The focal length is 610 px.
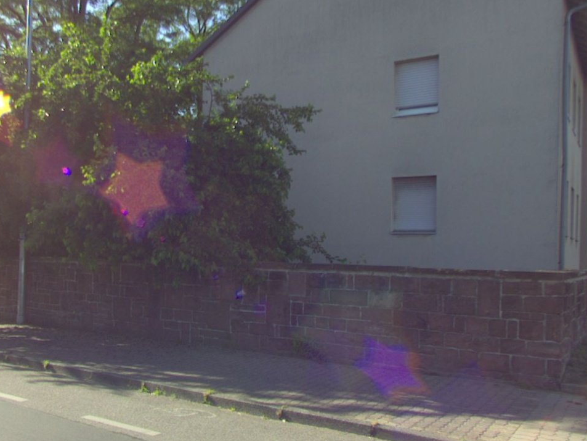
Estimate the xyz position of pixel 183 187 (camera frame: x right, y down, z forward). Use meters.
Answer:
(-1.76, -0.51, 9.69)

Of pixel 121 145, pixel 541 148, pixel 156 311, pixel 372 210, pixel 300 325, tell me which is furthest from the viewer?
pixel 372 210

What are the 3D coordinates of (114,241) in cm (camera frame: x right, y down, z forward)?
(-317, 35, 1057)

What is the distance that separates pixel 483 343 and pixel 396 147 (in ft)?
27.5

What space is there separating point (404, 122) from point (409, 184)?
57.8 inches

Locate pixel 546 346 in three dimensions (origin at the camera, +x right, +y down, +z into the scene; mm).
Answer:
(2847, 1422, 7649)

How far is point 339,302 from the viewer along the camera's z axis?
351 inches

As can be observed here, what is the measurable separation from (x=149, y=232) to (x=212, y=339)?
6.78 feet

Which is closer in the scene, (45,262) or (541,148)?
(45,262)

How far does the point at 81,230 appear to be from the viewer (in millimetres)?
10460

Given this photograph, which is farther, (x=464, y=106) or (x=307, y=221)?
(x=307, y=221)

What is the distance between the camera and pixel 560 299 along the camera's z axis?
7.55 meters

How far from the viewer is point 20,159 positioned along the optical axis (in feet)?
35.5

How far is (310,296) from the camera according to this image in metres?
9.18

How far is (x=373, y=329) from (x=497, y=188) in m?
7.29

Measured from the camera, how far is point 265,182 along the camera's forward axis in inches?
432

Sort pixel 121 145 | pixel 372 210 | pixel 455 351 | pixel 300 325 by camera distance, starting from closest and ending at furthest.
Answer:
pixel 455 351, pixel 300 325, pixel 121 145, pixel 372 210

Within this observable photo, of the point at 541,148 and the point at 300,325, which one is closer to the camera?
the point at 300,325

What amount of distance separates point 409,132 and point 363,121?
1.17 m

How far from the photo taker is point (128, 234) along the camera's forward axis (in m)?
9.76

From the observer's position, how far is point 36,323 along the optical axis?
12.4 metres

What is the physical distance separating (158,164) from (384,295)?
461 cm

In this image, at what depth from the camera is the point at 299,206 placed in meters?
16.7
